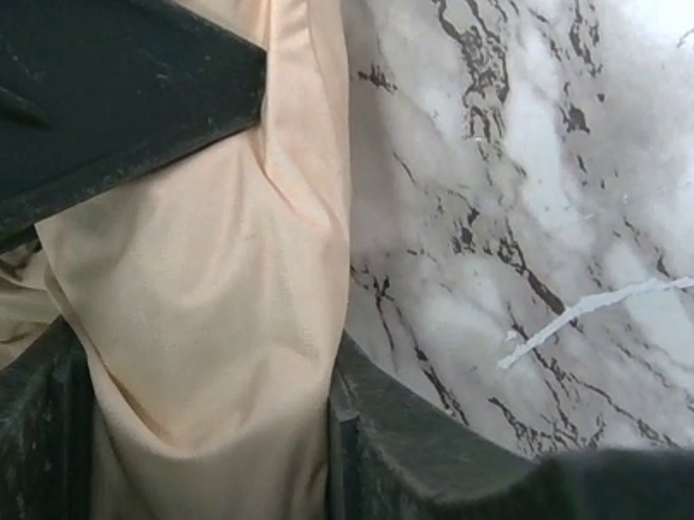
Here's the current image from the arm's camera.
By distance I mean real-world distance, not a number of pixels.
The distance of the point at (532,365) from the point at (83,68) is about 98mm.
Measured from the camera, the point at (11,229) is 86mm away.
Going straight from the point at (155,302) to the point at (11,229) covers 27mm.
